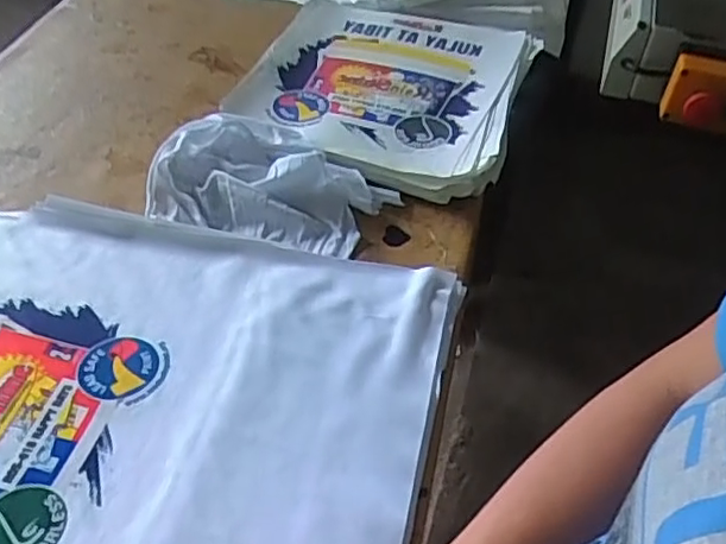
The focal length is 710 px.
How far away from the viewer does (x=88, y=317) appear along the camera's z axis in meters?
0.715

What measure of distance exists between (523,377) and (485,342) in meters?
0.131

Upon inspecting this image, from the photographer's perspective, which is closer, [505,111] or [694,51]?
[694,51]

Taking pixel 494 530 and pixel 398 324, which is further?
pixel 398 324

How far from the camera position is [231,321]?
72.4 centimetres

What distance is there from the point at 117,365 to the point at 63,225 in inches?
8.74

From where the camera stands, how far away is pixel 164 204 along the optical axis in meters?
0.826

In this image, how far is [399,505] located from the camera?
0.586 meters

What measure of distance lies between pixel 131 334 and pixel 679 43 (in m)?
0.718

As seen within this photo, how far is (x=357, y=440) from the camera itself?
2.039 ft

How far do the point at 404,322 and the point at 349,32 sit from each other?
24.34 inches

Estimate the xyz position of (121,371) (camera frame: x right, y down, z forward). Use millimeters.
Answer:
(-228, 94, 674)

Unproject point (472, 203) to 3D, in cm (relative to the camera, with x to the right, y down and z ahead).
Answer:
(13.4, -8.4, 87.4)

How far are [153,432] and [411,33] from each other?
2.518ft

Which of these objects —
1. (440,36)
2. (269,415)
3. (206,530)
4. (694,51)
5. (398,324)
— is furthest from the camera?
(440,36)

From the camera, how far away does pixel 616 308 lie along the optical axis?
1748 millimetres

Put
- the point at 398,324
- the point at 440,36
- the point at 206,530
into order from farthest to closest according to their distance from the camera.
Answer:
the point at 440,36
the point at 398,324
the point at 206,530

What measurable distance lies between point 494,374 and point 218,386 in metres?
0.958

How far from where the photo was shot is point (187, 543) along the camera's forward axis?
1.822 ft

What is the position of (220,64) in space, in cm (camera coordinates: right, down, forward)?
(-22.1, -32.2, 111.5)

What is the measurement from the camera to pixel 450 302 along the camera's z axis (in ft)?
2.434

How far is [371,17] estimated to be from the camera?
118.0 cm

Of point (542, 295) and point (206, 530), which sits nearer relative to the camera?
point (206, 530)
